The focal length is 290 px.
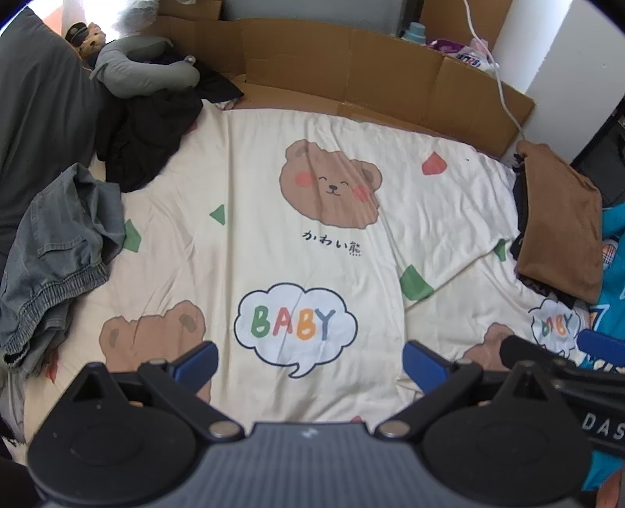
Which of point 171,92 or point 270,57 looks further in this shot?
point 270,57

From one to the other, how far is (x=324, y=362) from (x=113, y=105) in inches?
27.58

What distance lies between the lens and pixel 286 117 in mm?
585

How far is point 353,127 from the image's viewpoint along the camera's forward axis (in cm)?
58.6

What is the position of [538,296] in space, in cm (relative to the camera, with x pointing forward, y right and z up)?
(44.3, 45.5, -4.2)

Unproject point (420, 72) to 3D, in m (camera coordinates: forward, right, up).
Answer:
(0.493, 0.245, 0.454)

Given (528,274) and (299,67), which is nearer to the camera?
(528,274)

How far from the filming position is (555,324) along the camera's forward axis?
0.43 m

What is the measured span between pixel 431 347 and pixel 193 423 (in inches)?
16.64

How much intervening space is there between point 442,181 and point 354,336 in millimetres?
377

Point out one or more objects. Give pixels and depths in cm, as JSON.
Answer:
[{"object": "cream cotton sheet", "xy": [274, 156], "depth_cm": 54.0}, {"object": "elastic hem", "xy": [73, 282], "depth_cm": 39.2}]

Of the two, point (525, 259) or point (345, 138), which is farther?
point (345, 138)

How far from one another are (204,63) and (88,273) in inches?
25.11

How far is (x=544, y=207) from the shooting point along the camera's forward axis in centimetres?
40.9

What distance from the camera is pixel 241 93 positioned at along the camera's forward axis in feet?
2.09

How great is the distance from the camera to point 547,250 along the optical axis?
41.4 cm

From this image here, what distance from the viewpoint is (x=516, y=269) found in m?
0.45

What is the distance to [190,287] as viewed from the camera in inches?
17.12
